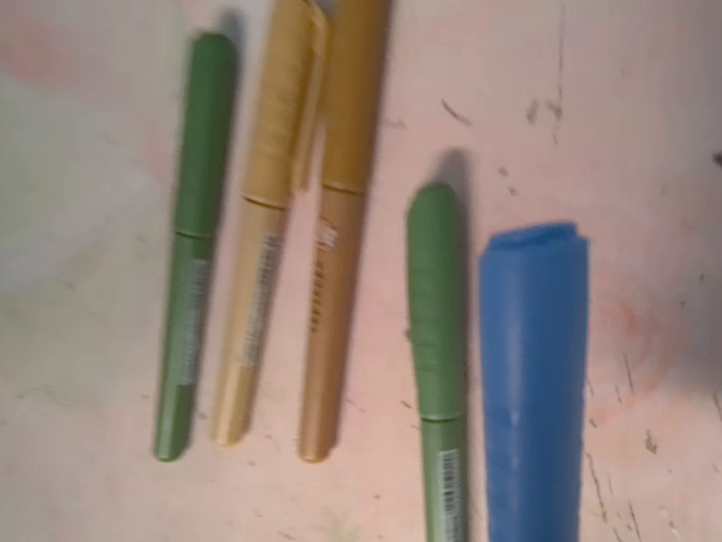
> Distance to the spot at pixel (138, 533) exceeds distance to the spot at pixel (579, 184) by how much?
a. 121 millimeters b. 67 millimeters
a.
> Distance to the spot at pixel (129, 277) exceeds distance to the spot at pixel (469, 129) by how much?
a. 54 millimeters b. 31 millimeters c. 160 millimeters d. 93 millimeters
d.
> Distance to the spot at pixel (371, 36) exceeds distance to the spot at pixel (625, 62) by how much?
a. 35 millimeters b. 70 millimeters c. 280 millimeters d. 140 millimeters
a.
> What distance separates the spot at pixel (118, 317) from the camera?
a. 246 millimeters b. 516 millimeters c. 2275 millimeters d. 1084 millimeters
a.
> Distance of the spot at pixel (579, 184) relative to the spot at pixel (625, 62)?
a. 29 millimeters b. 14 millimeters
a.
